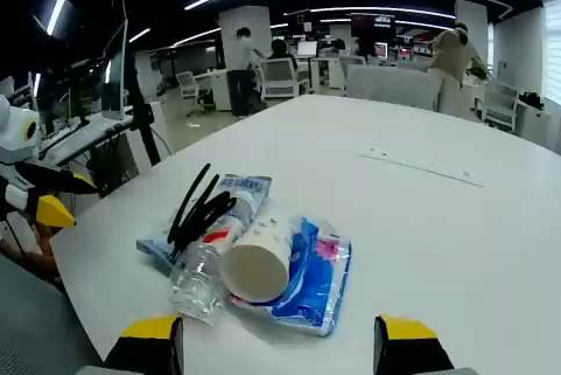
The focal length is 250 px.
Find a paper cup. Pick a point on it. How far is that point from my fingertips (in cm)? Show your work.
Where the fingertips would meet: pixel (292, 310), depth: about 12.8 cm
Paper cup: pixel (256, 263), depth: about 21.9 cm
Forward = object depth - fingertip depth = 21.9 - 12.8 = 9.1 cm
Right of the fingertips: about -2.5 cm
Down from the fingertips: about -0.7 cm
Total distance = sqrt(forward^2 + right^2 + down^2) = sqrt(9.1^2 + (-2.5)^2 + (-0.7)^2) = 9.5 cm
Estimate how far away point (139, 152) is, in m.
1.78
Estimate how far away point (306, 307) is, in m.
0.23
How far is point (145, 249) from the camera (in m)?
0.30
